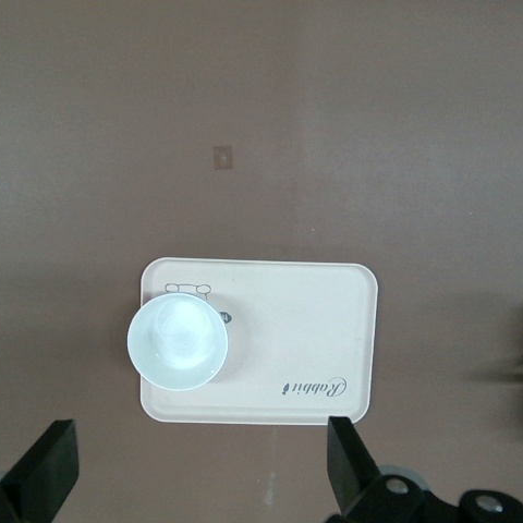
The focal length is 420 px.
The bowl: how wide? Answer in a sentence.
A gripper closing on the bowl needs an opening of about 120 millimeters.
What's the 3D distance the tray at x=315, y=326 to the bowl at x=177, y=339? Answer in a sentence.
Between the tray and the bowl, the distance is 182 millimeters.
Guess how far the tray is from the lens. Answer in a sentence.
The estimated depth of the tray from the camera is 560 millimeters.
